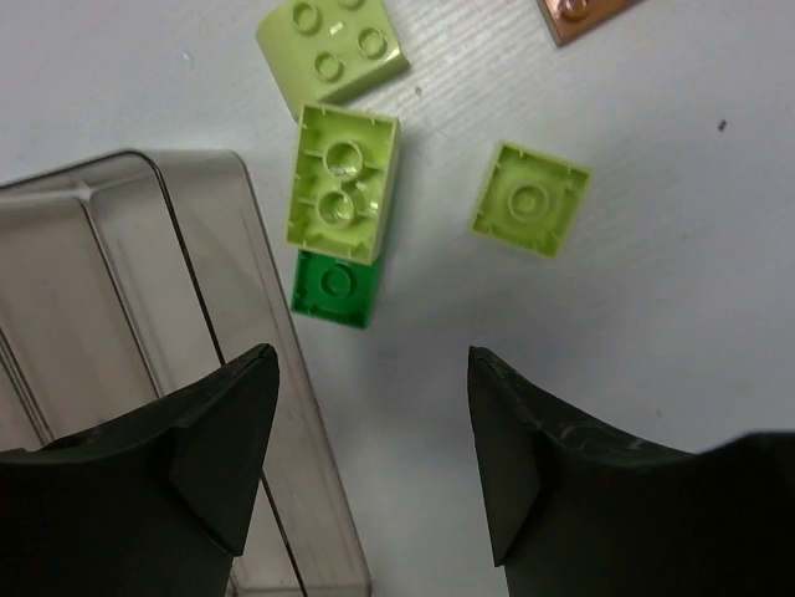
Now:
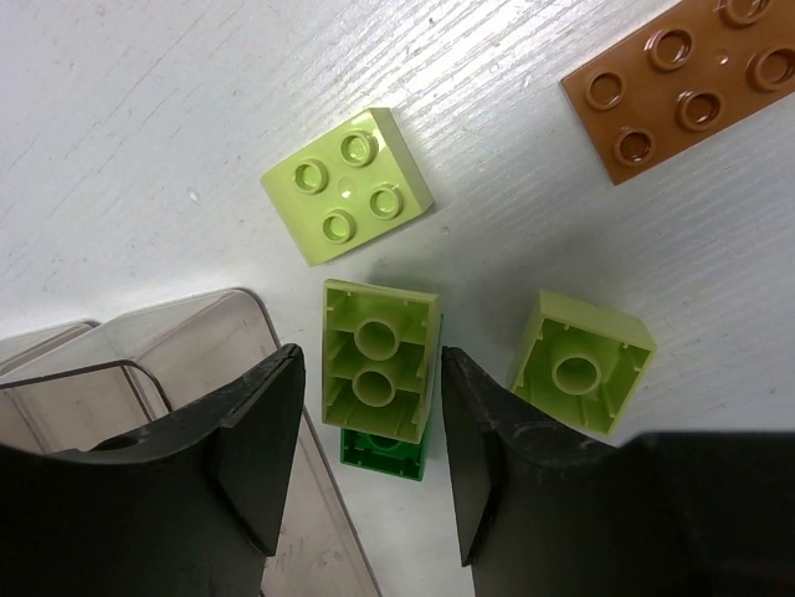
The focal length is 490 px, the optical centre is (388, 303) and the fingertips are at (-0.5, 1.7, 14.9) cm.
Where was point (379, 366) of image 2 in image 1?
[342, 188]
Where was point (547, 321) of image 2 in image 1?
[504, 148]
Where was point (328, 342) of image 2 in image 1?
[298, 166]
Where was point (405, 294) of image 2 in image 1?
[373, 114]
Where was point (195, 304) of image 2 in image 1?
[182, 156]
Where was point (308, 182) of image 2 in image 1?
[303, 23]
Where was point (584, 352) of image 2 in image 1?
[535, 180]
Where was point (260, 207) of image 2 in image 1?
[252, 68]
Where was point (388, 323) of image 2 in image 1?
[355, 145]
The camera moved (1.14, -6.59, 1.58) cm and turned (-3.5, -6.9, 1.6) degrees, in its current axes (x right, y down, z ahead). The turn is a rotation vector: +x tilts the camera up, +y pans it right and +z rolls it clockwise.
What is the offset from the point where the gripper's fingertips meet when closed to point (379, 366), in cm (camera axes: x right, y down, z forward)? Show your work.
Match in image 1: (342, 188)
Lens distortion: small
With the camera's turn undone = (342, 188) rotated by (3.5, 6.9, -1.6) degrees = (397, 157)
Shift in y = 157 − 366 = -209 px
Pixels from centre = 157 − 303 = -146 px
Depth = (focal length × move down − pixels from centre × move ahead) / shift = (490 × (-6.59) − (-146) × 1.58) / (-209) = (-3229.1 − (-230.68)) / (-209) = -2998.42 / (-209) = 14.3 cm
Right of the camera = (x − centre x) × depth / focal length = (379 − 388) × 14.3 / 490 = -0.3 cm
Down from the camera = (y − centre y) × depth / focal length = (366 − 303) × 14.3 / 490 = 1.8 cm
From the fingertips = (right, down, depth) − fingertips = (-0.3, 1.8, 14.3) − (-0.5, 1.7, 14.9) = (0.2, 0.1, -0.6) cm
Would the fingertips close on that exact spot? yes
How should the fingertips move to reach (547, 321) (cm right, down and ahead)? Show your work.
Match in image 1: (504, 148)
Lens distortion: small
With the camera's turn undone = (504, 148) rotated by (3.5, 6.9, -1.6) degrees = (567, 104)
Shift in y = 104 − 321 = -217 px
Pixels from centre = 104 − 303 = -199 px
Depth = (focal length × move down − pixels from centre × move ahead) / shift = (490 × (-6.59) − (-199) × 1.58) / (-217) = (-3229.1 − (-314.42)) / (-217) = -2914.68 / (-217) = 13.4 cm
Right of the camera = (x − centre x) × depth / focal length = (547 − 388) × 13.4 / 490 = 4.3 cm
Down from the camera = (y − centre y) × depth / focal length = (321 − 303) × 13.4 / 490 = 0.5 cm
From the fingertips = (right, down, depth) − fingertips = (4.3, 0.5, 13.4) − (-0.5, 1.7, 14.9) = (4.8, -1.2, -1.5) cm
Would the fingertips close on that exact spot? no
